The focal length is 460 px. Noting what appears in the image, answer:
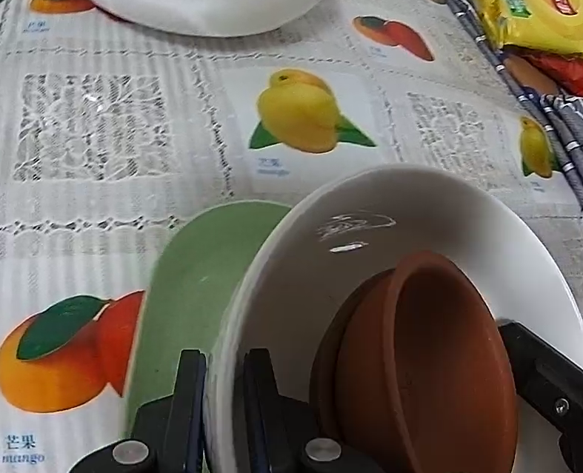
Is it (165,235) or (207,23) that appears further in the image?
(207,23)

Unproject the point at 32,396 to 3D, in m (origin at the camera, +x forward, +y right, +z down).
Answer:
(0.142, -0.094, 0.060)

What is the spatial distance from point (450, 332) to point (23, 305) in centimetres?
15.5

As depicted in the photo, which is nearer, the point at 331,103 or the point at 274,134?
the point at 274,134

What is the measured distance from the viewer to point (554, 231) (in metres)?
0.322

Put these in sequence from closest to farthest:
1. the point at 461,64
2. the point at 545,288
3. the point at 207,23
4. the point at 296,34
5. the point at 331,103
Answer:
the point at 545,288
the point at 207,23
the point at 331,103
the point at 296,34
the point at 461,64

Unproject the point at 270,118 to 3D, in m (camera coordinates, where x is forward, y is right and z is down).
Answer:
(0.246, -0.011, -0.065)

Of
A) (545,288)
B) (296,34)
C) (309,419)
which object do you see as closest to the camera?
(309,419)

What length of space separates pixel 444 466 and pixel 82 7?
309 millimetres

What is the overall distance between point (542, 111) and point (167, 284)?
41.1 cm

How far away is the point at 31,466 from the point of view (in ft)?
0.425

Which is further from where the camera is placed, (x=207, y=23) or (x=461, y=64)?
(x=461, y=64)

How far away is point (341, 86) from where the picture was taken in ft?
0.946

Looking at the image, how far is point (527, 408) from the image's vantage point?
13.1cm

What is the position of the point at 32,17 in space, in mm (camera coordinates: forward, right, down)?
(228, -156, -141)

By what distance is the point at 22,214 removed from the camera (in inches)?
6.74

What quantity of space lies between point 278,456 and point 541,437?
10.3cm

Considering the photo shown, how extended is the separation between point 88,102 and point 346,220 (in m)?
0.165

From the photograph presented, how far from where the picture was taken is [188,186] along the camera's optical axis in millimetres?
209

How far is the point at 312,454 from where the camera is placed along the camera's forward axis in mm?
77

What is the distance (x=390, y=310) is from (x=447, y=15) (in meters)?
0.463

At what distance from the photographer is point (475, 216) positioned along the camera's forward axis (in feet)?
0.433

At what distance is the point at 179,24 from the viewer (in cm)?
22.7
